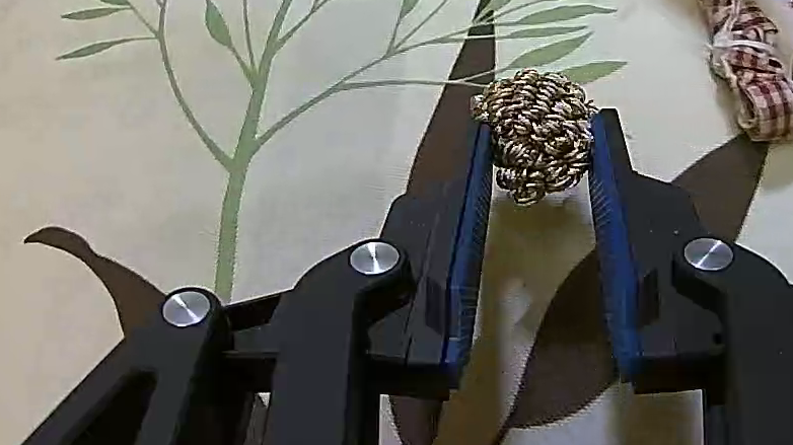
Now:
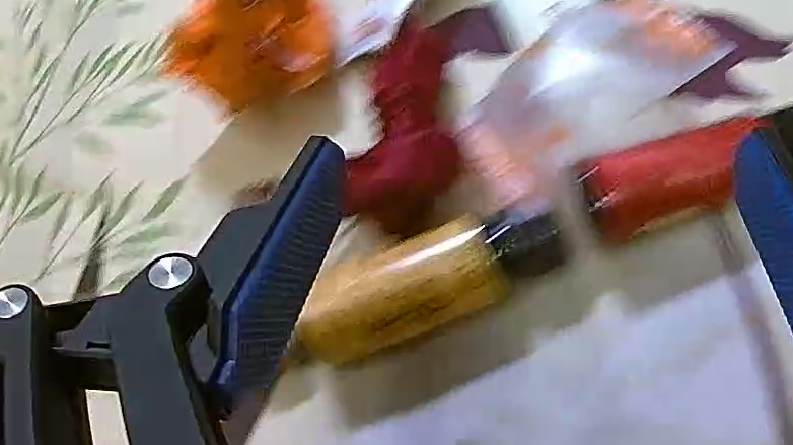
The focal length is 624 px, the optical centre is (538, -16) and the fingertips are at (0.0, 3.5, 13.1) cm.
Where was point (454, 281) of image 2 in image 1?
out of view
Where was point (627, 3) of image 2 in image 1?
out of view
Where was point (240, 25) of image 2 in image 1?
out of view
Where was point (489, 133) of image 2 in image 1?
out of view
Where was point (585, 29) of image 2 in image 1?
out of view
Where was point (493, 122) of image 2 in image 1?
out of view
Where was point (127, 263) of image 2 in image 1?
[537, 39]
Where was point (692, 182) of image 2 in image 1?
out of view
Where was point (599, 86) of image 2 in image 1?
out of view
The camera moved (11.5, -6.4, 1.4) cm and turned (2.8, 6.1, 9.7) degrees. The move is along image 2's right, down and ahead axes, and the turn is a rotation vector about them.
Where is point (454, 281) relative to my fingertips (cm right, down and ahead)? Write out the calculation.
Match in image 1: out of view, so can't triangulate
Estimated depth ≈ 13.2 cm
Right of the camera ≈ -2.0 cm
Down from the camera ≈ 6.9 cm
Offset = (right, down, depth) - fingertips = (-2.0, 6.9, 13.2) - (0.0, 3.5, 13.1) = (-2.0, 3.4, 0.1) cm
Would closing now pinch that exact spot? no
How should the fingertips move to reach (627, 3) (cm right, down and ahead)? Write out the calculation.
Match in image 1: out of view, so can't triangulate
Estimated depth ≈ 18.4 cm
Right of the camera = (x - centre x) × depth / focal length = (627 - 538) × 18.4 / 624 = 2.6 cm
Down from the camera = (y - centre y) × depth / focal length = (3 - (-16)) × 18.4 / 624 = 0.6 cm
Offset = (right, down, depth) - fingertips = (2.6, 0.6, 18.4) - (0.0, 3.5, 13.1) = (2.6, -2.9, 5.3) cm
Would closing now pinch that exact spot? no
